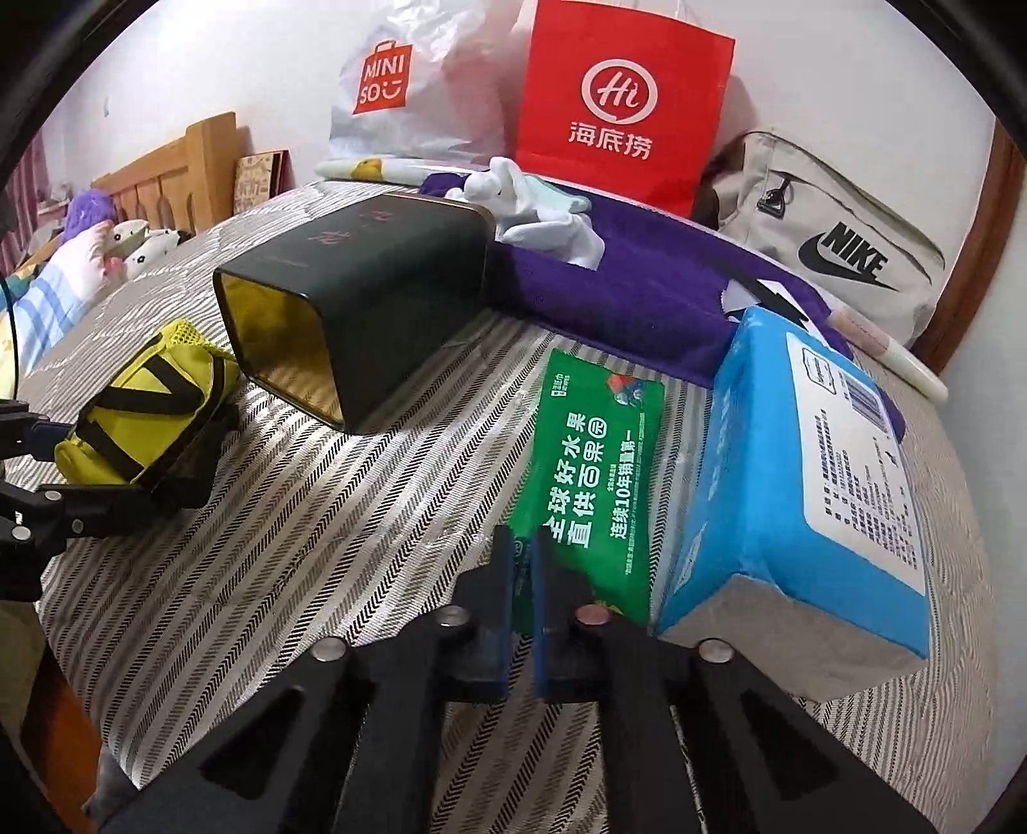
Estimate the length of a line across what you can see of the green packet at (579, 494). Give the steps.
True span: about 4.7 cm
Opposite edges: (522, 490), (647, 499)
Span in the image = sqrt((647 - 522)^2 + (499 - 490)^2) = 125 px
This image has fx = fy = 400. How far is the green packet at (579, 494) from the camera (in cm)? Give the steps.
Distance = focal length * true span / span in the image = 400 * 4.7 / 125 = 15.0 cm
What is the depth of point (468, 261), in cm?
17.6
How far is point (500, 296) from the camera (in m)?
0.212
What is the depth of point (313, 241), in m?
0.131
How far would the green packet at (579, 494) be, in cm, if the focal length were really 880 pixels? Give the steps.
Distance = focal length * true span / span in the image = 880 * 4.7 / 125 = 33.1 cm
